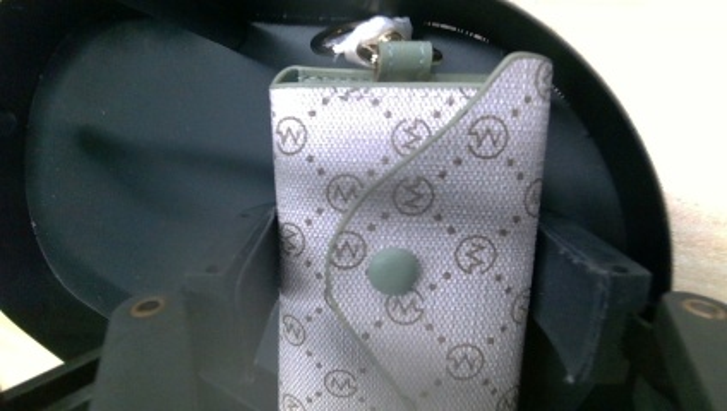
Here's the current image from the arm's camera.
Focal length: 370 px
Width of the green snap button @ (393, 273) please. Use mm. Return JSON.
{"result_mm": 11}
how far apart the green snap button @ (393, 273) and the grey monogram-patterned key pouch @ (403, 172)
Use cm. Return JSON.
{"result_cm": 2.1}
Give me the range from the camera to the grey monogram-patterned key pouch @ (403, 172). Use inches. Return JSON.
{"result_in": 2.9}
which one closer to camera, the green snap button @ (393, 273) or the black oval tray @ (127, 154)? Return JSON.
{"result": "green snap button"}
